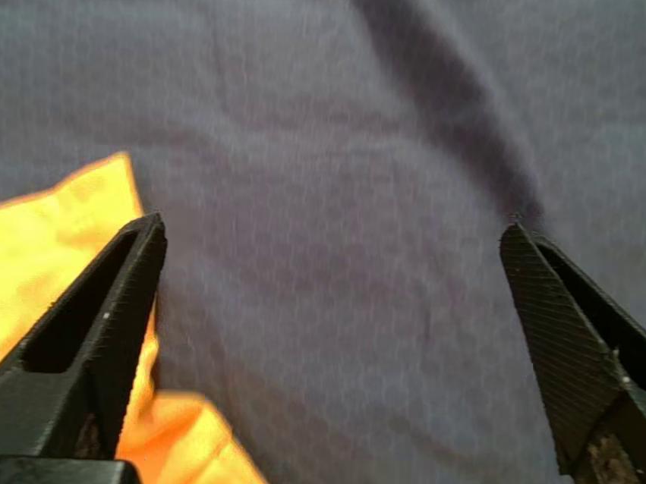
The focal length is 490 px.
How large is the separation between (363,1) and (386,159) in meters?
0.068

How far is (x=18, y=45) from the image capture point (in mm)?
194

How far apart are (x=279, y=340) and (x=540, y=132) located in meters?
0.119

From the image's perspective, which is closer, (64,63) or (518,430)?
(518,430)

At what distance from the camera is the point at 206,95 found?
0.188 m

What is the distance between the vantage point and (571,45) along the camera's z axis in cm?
19.2

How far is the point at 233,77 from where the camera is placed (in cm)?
19.0

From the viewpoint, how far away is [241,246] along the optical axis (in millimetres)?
171

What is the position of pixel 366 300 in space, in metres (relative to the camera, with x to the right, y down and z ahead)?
(0.014, 0.019, 0.164)

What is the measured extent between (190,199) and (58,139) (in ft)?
0.195

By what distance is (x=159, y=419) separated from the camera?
0.497 ft

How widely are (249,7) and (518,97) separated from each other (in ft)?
0.363

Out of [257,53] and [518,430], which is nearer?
[518,430]

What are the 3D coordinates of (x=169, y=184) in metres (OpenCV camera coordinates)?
(-0.057, -0.021, 0.179)

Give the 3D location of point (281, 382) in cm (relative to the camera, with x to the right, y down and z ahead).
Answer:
(-1.4, 4.6, 15.9)

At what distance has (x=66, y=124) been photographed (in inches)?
7.30

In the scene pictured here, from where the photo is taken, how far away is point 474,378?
0.156 metres

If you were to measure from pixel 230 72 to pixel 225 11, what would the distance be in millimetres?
28

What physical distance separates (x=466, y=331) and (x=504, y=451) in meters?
0.037

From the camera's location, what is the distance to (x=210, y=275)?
0.169m
